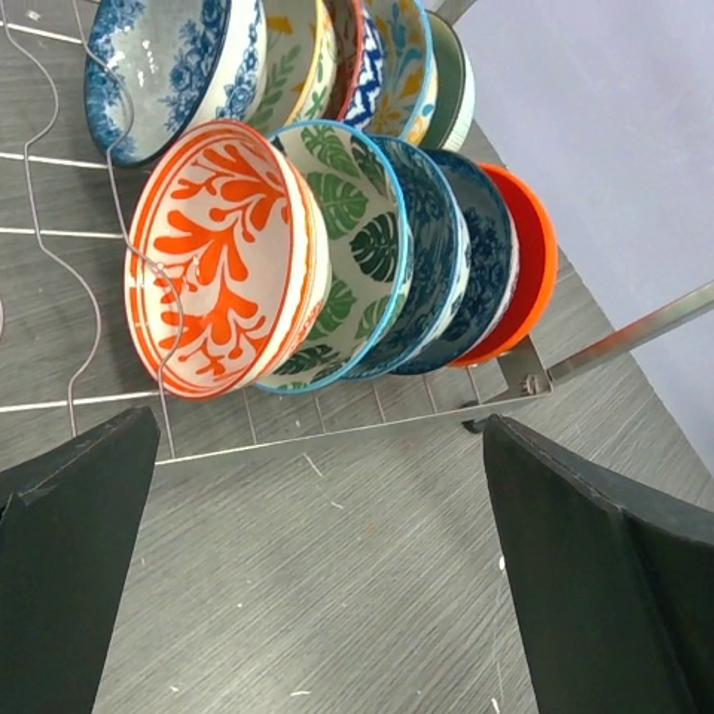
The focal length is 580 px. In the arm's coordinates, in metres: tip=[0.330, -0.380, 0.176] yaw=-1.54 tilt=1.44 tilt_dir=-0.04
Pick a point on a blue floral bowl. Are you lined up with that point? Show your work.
Blue floral bowl: at (186, 58)
Going straight down, the gripper lands at: (149, 549)
Error right in the picture ≈ -0.041 m (as if seen from straight overhead; perspective puts the point's pixel right of the landing spot)
Error up in the picture ≈ 0.244 m
Picture right, in the arm's axes = (cos(yaw), sin(yaw)) = (cos(-1.54), sin(-1.54)) = (0.031, -1.000)
Picture up, in the arm's axes = (-sin(yaw), cos(yaw)) = (1.000, 0.031)
Move = error right × picture right + error up × picture up = -0.041 × (0.031, -1.000) + 0.244 × (1.000, 0.031) = (0.243, 0.049) m
Target = tip + move = (0.330, -0.380) + (0.243, 0.049) = (0.573, -0.331) m
Distance to move = √(0.243² + 0.049²) = 0.248 m
Lined up (within 0.02 m)? 0.248 ≥ 0.02, so no
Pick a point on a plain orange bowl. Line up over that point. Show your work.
Plain orange bowl: at (530, 301)
Going straight down, the gripper lands at: (149, 549)
Error right in the picture ≈ 0.140 m
Error up in the picture ≈ 0.116 m
Picture right, in the arm's axes = (cos(yaw), sin(yaw)) = (cos(-1.54), sin(-1.54)) = (0.031, -1.000)
Picture up, in the arm's axes = (-sin(yaw), cos(yaw)) = (1.000, 0.031)
Move = error right × picture right + error up × picture up = 0.140 × (0.031, -1.000) + 0.116 × (1.000, 0.031) = (0.120, -0.136) m
Target = tip + move = (0.330, -0.380) + (0.120, -0.136) = (0.450, -0.516) m
Distance to move = √(0.120² + (-0.136)²) = 0.181 m
Lined up before moving (within 0.02 m)? 0.181 ≥ 0.02, so no
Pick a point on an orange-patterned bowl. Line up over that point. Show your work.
Orange-patterned bowl: at (229, 222)
Going straight down, the gripper lands at: (149, 549)
Error right in the picture ≈ -0.005 m (as if seen from straight overhead; perspective puts the point's pixel right of the landing spot)
Error up in the picture ≈ 0.140 m
Picture right, in the arm's axes = (cos(yaw), sin(yaw)) = (cos(-1.54), sin(-1.54)) = (0.031, -1.000)
Picture up, in the arm's axes = (-sin(yaw), cos(yaw)) = (1.000, 0.031)
Move = error right × picture right + error up × picture up = -0.005 × (0.031, -1.000) + 0.140 × (1.000, 0.031) = (0.140, 0.009) m
Target = tip + move = (0.330, -0.380) + (0.140, 0.009) = (0.470, -0.371) m
Distance to move = √(0.140² + 0.009²) = 0.140 m
Lined up before moving (within 0.02 m)? 0.140 ≥ 0.02, so no
